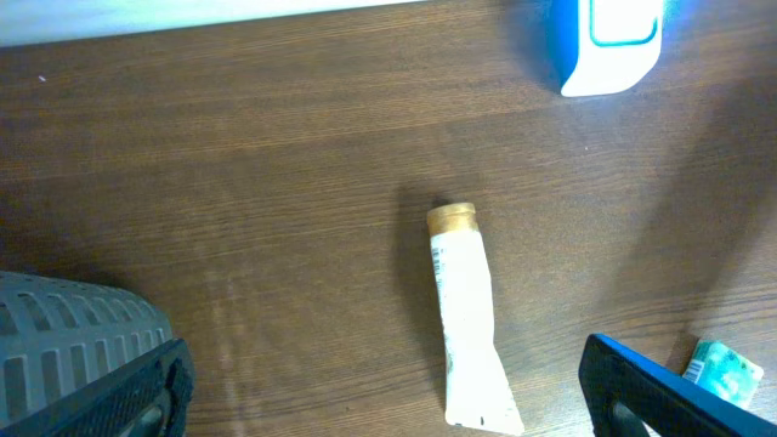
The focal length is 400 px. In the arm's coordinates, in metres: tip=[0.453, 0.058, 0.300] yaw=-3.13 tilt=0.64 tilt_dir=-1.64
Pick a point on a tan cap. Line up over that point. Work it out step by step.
Tan cap: pixel (452, 217)
Going straight down, the gripper lands at: (369, 306)
Gap right in the picture ~ 0.077 m
Gap up in the picture ~ 0.086 m
Picture right, in the arm's axes = (cos(yaw), sin(yaw)) = (cos(-3.13), sin(-3.13)) = (-1.000, -0.012)
Picture up, in the arm's axes = (-sin(yaw), cos(yaw)) = (0.012, -1.000)
Move = gap right * picture right + gap up * picture up = 0.077 * (-1.000, -0.012) + 0.086 * (0.012, -1.000) = (-0.076, -0.087) m
Goal = tip + move = (0.453, 0.058) + (-0.076, -0.087) = (0.377, -0.029) m
Length of the move = sqrt((-0.076)**2 + (-0.087)**2) = 0.116 m
Lined up to begin with (within 0.02 m)? 0.116 >= 0.02, so no
